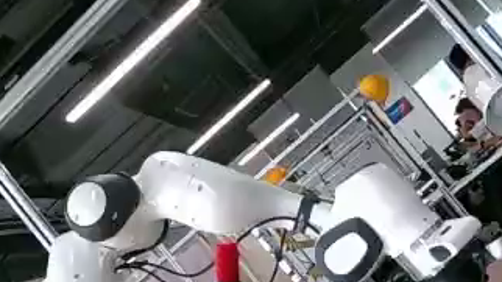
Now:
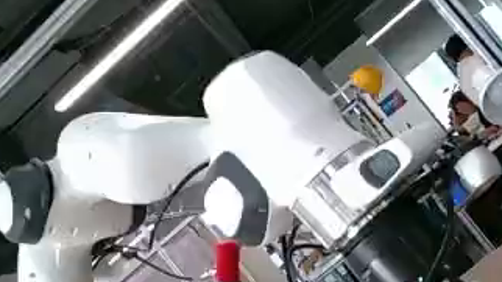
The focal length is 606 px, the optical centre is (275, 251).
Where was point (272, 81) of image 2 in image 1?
moved
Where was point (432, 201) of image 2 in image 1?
moved
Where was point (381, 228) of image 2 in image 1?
moved
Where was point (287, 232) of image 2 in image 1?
moved
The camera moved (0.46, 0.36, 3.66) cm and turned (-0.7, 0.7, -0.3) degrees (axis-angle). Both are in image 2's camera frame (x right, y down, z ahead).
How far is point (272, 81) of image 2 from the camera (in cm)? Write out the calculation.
In image 1: it moved, so can't triangulate
Depth: about 51.3 cm
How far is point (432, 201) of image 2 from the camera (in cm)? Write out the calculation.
In image 1: it moved, so can't triangulate
Depth: about 45.4 cm
